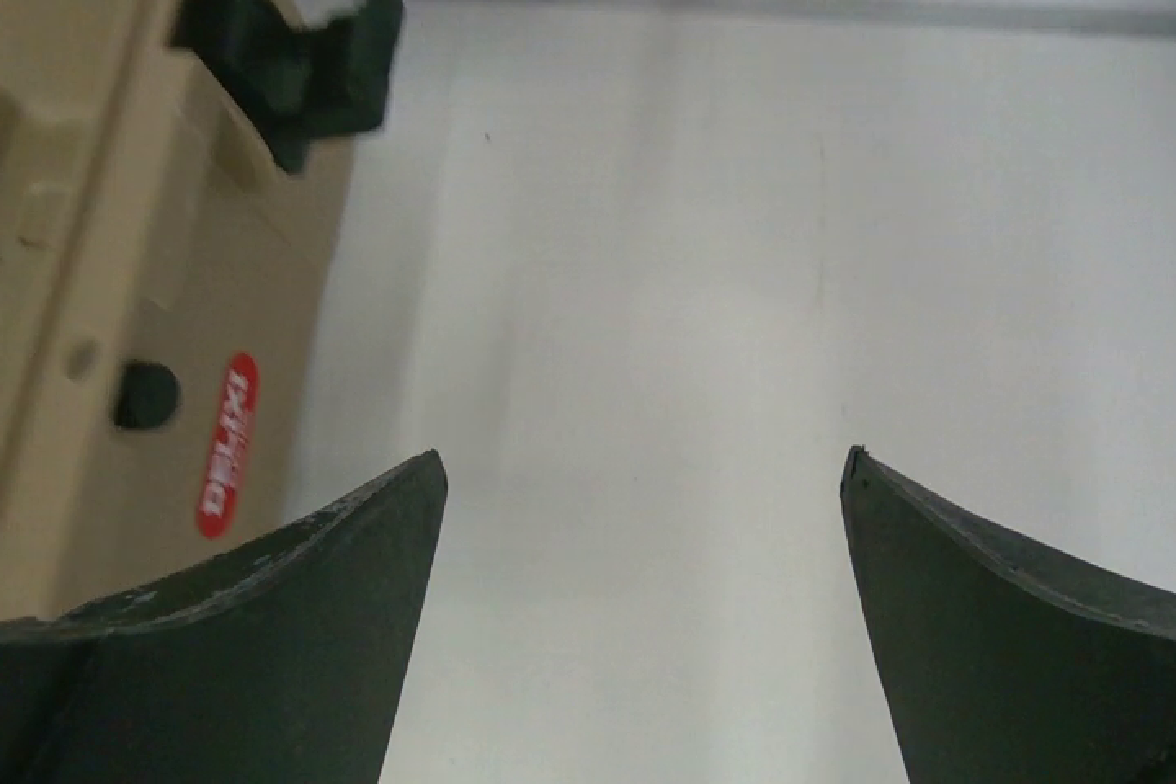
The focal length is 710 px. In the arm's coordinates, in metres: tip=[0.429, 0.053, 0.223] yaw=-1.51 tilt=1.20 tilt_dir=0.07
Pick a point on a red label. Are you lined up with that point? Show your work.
Red label: pixel (222, 481)
Where the gripper would land if lowered vertically: (654, 555)
Offset right in the picture ~ -0.176 m
Offset up in the picture ~ 0.024 m
Picture right, in the arm's axes = (cos(yaw), sin(yaw)) = (cos(-1.51), sin(-1.51)) = (0.061, -0.998)
Picture up, in the arm's axes = (-sin(yaw), cos(yaw)) = (0.998, 0.061)
Move = offset right * picture right + offset up * picture up = -0.176 * (0.061, -0.998) + 0.024 * (0.998, 0.061) = (0.013, 0.177) m
Target = tip + move = (0.429, 0.053) + (0.013, 0.177) = (0.442, 0.230) m
Distance to move = sqrt(0.013**2 + 0.177**2) = 0.177 m
Lined up (within 0.02 m)? 0.177 >= 0.02, so no
